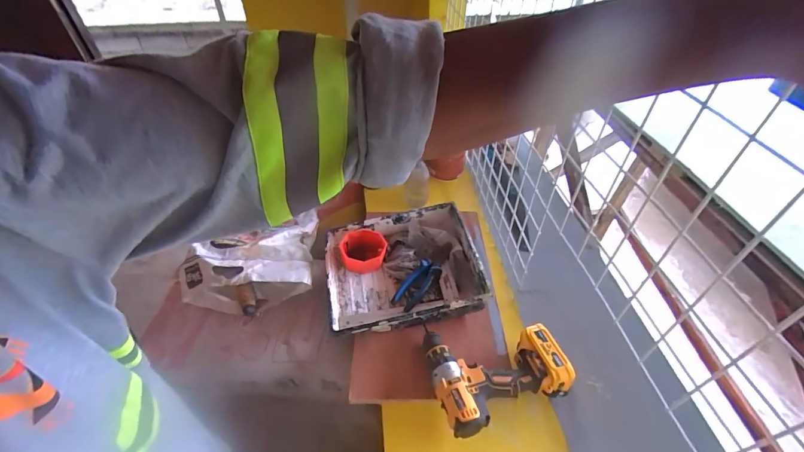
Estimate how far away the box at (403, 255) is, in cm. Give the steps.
Endpoints: (327, 288), (479, 256)
Real size ≈ 35.1 cm
Apparent size = √((479 - 327)² + (288 - 256)²) = 155 px
Focal length ≈ 370 px
Depth = focal length · real size / apparent size = 370 · 35.1 / 155 = 83.8 cm
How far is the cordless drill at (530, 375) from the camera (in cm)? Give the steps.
Endpoints: (434, 393), (555, 339)
Real size ≈ 24.4 cm
Apparent size = √((555 - 434)² + (393 - 339)²) = 133 px
Depth = focal length · real size / apparent size = 370 · 24.4 / 133 = 67.9 cm
